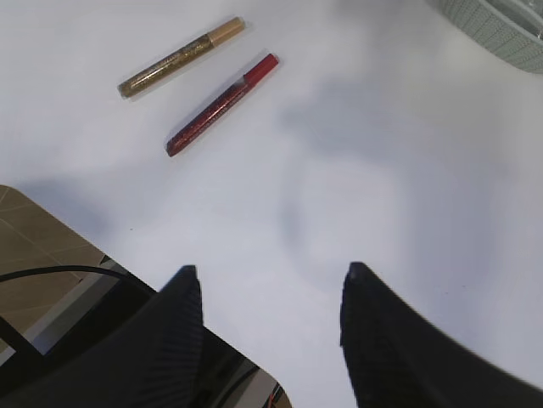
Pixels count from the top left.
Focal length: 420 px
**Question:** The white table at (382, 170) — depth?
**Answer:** ~0.362 m

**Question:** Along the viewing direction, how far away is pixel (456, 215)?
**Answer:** ~0.353 m

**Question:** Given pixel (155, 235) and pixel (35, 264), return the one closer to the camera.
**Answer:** pixel (155, 235)

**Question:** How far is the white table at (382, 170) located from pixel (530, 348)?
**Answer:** ~0.188 m

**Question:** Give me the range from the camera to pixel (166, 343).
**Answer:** ~0.085 m

